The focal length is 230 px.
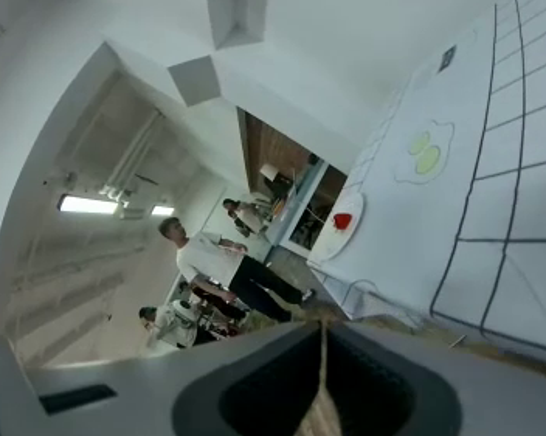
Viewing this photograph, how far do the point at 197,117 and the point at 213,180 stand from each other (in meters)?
3.22

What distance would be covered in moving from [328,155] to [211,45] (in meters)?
0.80

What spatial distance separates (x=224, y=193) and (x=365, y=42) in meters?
4.95

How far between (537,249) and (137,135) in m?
3.50

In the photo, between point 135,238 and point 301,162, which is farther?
point 135,238

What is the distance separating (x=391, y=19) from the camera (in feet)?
1.60

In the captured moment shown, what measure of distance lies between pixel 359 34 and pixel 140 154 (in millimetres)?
3181

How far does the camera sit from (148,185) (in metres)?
4.04

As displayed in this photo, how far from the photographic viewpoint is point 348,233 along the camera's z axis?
39.6cm

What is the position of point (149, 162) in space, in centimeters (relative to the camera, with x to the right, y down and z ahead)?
(-205.8, -88.3, 375.7)

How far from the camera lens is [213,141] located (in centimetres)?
280.1

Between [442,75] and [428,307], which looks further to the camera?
[442,75]

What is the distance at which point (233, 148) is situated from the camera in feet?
8.35

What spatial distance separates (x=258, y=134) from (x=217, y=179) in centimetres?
339.1

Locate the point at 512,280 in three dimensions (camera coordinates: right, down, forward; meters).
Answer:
(0.147, 0.043, 0.098)

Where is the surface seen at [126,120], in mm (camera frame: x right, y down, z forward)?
(-1928, -1199, 2764)

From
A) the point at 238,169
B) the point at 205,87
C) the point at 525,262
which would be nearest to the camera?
the point at 525,262

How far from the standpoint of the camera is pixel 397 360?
0.07 m

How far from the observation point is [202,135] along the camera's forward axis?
9.246 feet

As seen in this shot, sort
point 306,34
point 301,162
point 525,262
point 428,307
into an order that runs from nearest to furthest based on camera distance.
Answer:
point 525,262 → point 428,307 → point 306,34 → point 301,162

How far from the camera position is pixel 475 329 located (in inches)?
4.38

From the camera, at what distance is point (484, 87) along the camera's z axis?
0.19 m

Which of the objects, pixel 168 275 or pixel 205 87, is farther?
pixel 168 275
